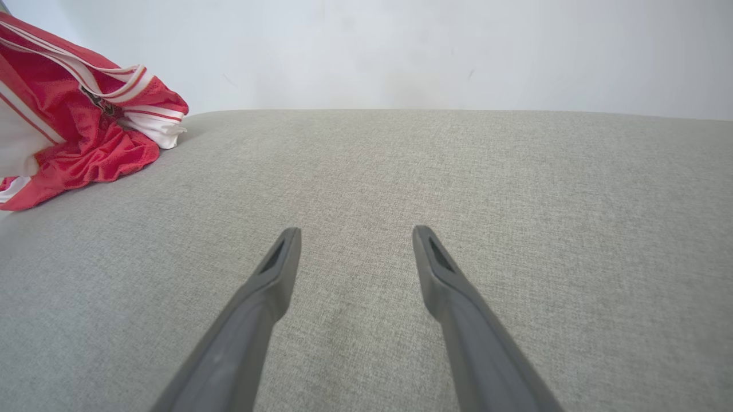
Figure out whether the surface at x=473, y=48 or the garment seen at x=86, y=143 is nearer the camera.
the garment seen at x=86, y=143
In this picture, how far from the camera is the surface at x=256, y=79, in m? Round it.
about 0.67 m
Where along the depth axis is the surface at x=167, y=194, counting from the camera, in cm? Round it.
about 27 cm
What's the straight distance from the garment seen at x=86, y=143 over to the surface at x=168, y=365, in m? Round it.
about 0.33 m
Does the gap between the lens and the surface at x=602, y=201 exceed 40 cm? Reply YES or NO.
NO
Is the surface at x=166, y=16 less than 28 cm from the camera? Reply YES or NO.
NO
